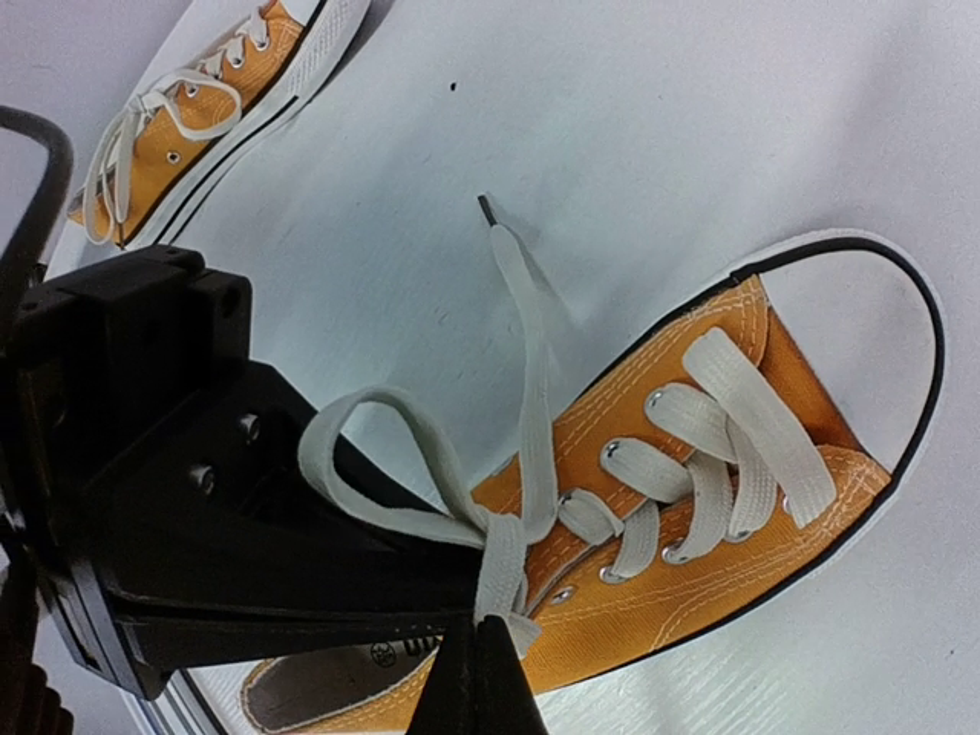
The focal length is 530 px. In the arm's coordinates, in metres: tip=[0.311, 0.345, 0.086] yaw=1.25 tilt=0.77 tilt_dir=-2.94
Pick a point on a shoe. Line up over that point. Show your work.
Shoe: at (178, 137)
Where the gripper would land: (534, 601)
Offset right in the picture ≈ -0.213 m
Offset up in the picture ≈ 0.215 m
Picture right, in the arm's axes = (cos(yaw), sin(yaw)) = (cos(1.25), sin(1.25)) = (0.315, 0.949)
Picture up, in the arm's axes = (-sin(yaw), cos(yaw)) = (-0.949, 0.315)
Move = offset right * picture right + offset up * picture up = -0.213 * (0.315, 0.949) + 0.215 * (-0.949, 0.315) = (-0.271, -0.134) m
New position = tip + move = (0.311, 0.345) + (-0.271, -0.134) = (0.040, 0.211) m
Distance to move = sqrt((-0.271)^2 + (-0.134)^2) = 0.302 m
Lined up before moving (within 0.02 m)? 0.302 >= 0.02, so no
